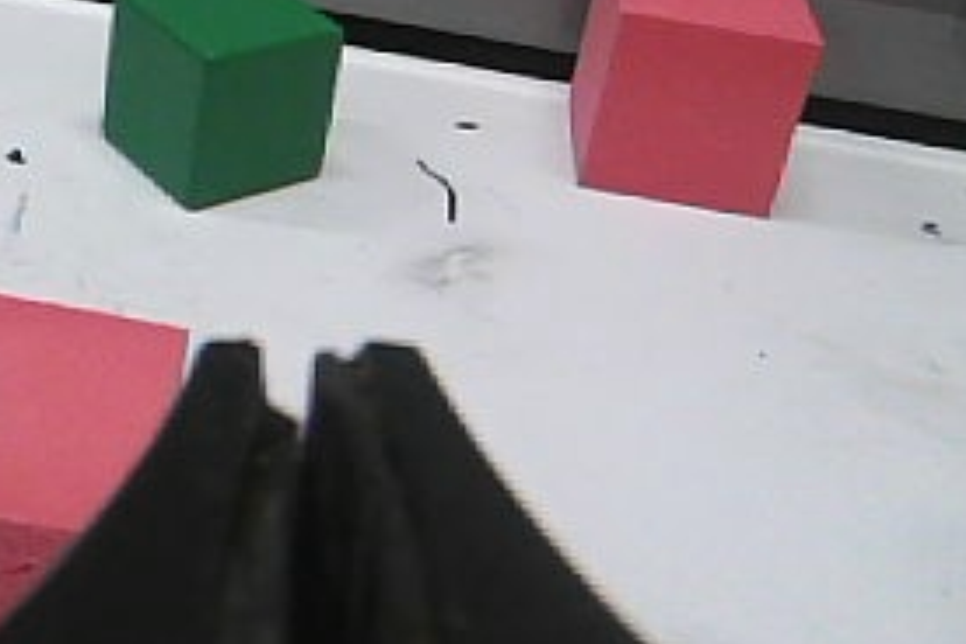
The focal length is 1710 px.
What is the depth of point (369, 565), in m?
0.092
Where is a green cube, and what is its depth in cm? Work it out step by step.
Pixel: (222, 57)
Endpoints: (111, 76), (330, 96)
Span in pixels = √((330 - 111)² + (96 - 76)²) = 220 px
Real span ≈ 6.3 cm
Depth = focal length × real span / span in pixels = 1710 × 6.3 / 220 = 49.0 cm
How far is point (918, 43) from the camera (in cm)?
57.2
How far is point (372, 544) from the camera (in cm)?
9.2
